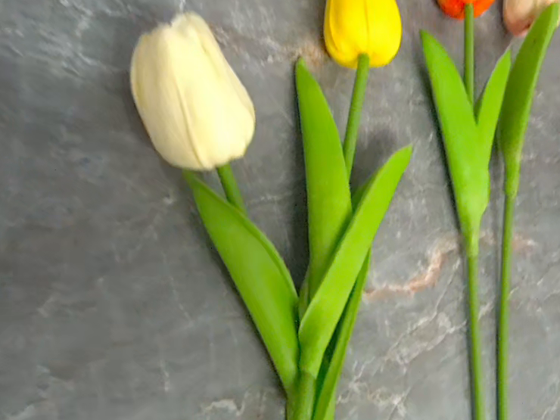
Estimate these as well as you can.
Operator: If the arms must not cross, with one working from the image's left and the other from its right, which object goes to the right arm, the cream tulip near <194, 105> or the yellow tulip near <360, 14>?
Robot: the yellow tulip
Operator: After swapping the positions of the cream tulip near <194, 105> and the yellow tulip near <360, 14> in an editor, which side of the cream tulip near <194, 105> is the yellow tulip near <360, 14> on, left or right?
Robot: left
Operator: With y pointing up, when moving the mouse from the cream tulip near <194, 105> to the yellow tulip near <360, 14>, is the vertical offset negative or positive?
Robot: positive
